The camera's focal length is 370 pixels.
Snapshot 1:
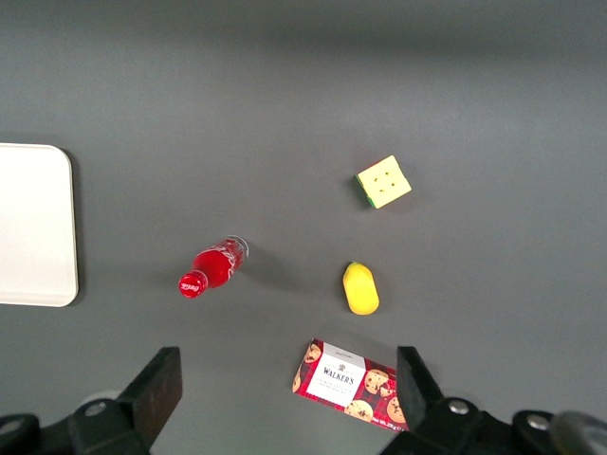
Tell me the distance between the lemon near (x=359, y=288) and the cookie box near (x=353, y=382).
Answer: roughly 15.7 centimeters
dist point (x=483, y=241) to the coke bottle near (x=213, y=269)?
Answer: roughly 42.0 centimeters
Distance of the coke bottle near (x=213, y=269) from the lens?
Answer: roughly 46.6 centimeters
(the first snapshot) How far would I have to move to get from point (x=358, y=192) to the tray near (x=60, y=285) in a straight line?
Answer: roughly 52.4 centimeters
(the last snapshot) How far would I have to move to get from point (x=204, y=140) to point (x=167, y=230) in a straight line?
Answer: roughly 15.9 centimeters
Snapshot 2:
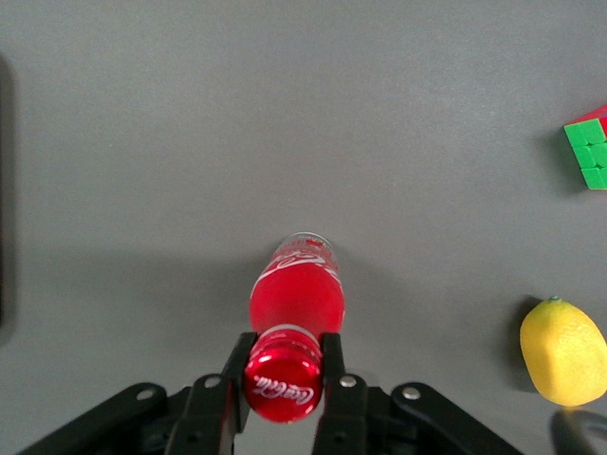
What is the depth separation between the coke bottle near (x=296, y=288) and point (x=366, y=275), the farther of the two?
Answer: roughly 12.0 centimeters
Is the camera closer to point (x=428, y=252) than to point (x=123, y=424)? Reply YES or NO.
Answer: NO
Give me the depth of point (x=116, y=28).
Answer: roughly 28.8 centimeters
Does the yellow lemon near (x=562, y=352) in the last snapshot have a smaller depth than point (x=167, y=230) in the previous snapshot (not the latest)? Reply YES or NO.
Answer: YES
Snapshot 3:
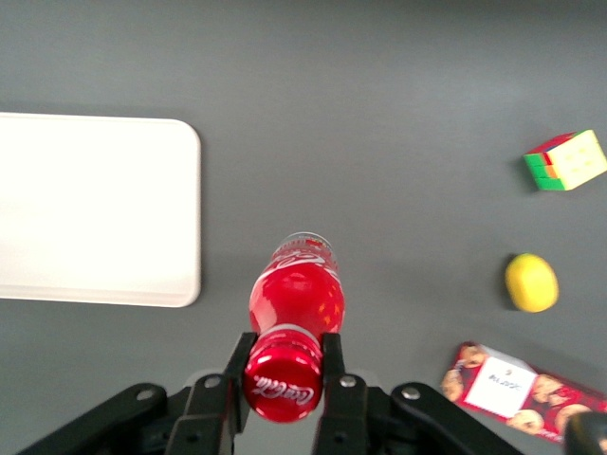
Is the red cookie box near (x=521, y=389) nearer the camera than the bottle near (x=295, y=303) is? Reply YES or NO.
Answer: NO
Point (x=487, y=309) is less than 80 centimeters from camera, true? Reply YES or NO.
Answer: YES
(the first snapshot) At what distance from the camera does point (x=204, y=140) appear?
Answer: roughly 57.6 centimeters
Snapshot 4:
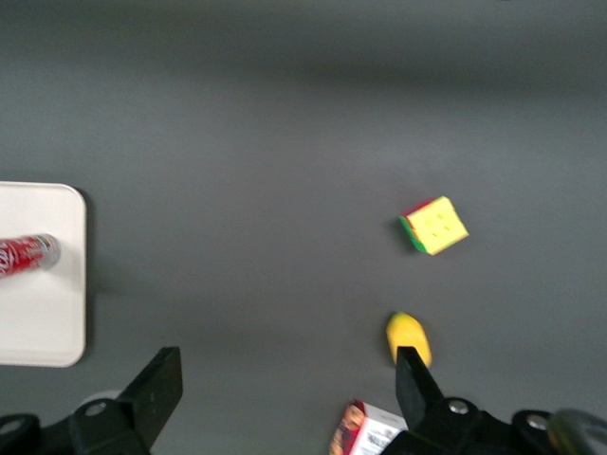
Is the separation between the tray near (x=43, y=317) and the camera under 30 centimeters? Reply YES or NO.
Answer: NO
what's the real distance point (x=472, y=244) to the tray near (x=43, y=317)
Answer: roughly 64.4 centimeters
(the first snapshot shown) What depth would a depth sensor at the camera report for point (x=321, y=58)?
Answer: roughly 55.4 centimeters
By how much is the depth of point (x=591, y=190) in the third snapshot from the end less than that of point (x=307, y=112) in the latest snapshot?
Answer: 23.0 centimeters
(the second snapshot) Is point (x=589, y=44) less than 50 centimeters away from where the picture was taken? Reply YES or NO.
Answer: YES
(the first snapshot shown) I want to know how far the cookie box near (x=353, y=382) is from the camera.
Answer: roughly 58.0 centimeters
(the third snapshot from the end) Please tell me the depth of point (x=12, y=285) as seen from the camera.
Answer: roughly 31.5 centimeters
